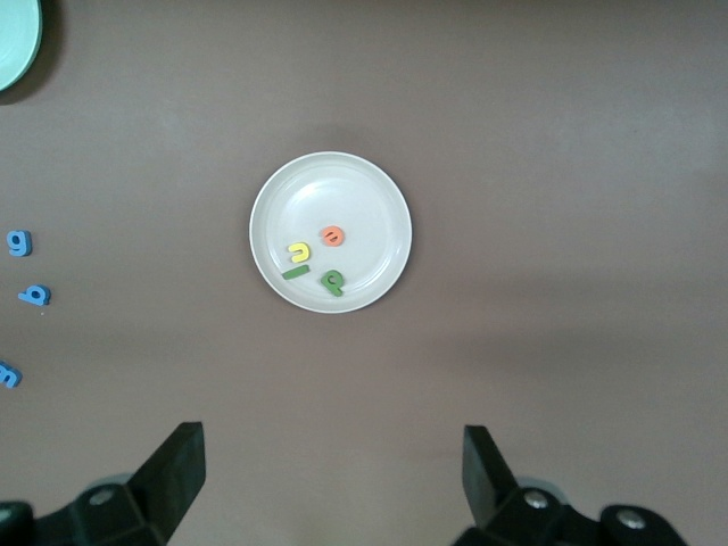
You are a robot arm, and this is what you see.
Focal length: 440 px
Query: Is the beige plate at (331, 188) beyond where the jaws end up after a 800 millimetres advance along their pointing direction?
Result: nope
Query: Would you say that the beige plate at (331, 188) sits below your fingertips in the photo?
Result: nope
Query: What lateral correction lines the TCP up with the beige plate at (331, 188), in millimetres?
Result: 29 left
